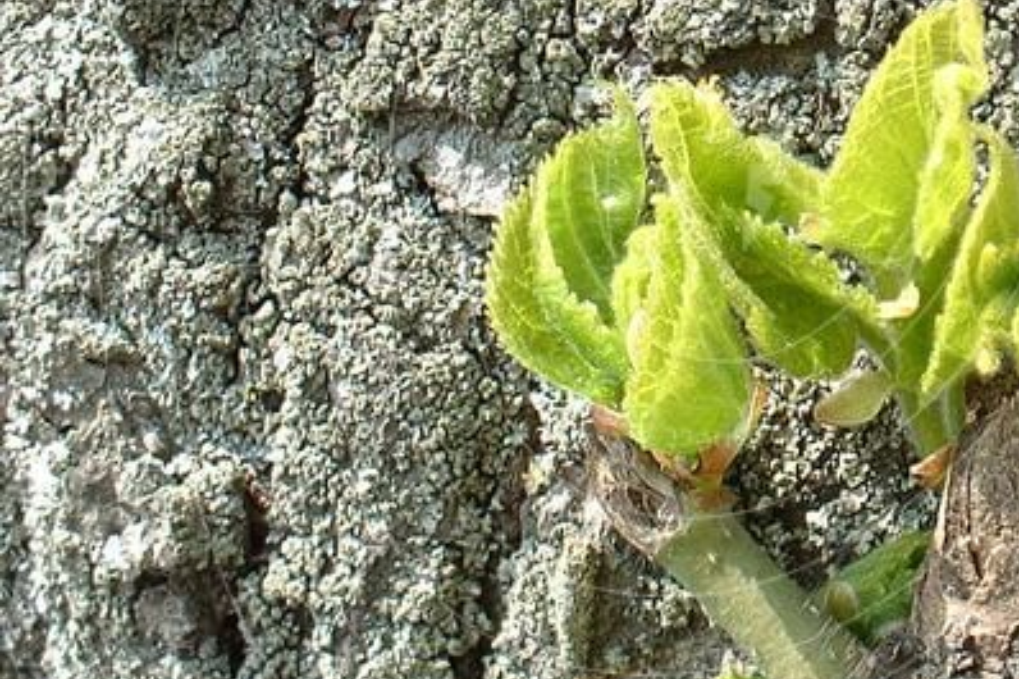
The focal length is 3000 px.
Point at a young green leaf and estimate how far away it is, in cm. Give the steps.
Position in the image: (569, 257)
Opposite edges: (546, 380), (620, 93)
Span in the image = sqrt((620 - 546)^2 + (380 - 93)^2) = 296 px
Real span ≈ 2.7 cm
Distance from the camera = focal length * real span / span in the image = 3000 * 2.7 / 296 = 27.4 cm
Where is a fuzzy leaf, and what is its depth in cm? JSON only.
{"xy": [910, 147], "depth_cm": 26.6}
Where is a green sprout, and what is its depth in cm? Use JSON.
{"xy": [687, 398], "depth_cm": 26.5}
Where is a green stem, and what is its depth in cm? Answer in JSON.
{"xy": [743, 593], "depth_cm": 28.2}
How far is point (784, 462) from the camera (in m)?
0.29
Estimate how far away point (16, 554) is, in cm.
29.5
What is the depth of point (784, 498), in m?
0.29
